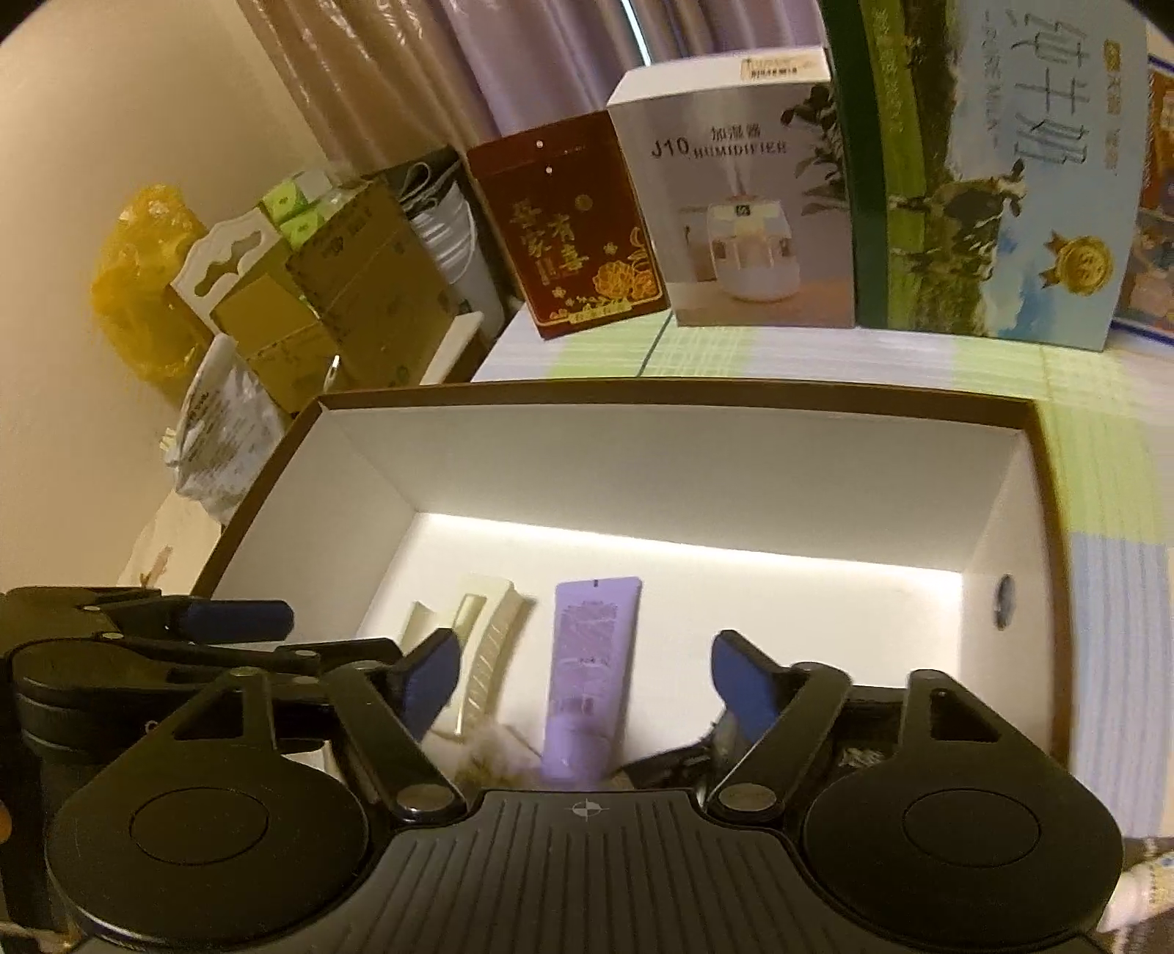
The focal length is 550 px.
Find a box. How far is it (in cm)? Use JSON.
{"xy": [731, 144], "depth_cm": 25.4}
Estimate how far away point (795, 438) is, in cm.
18.6
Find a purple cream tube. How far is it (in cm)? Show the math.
Pixel: (593, 610)
Endpoints: (551, 678), (625, 684)
Apparent size = sqrt((625 - 551)^2 + (684 - 678)^2) = 74 px
Actual size ≈ 3.3 cm
Depth = focal length * actual size / apparent size = 550 * 3.3 / 74 = 24.5 cm
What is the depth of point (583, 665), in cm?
24.1
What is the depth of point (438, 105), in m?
1.044
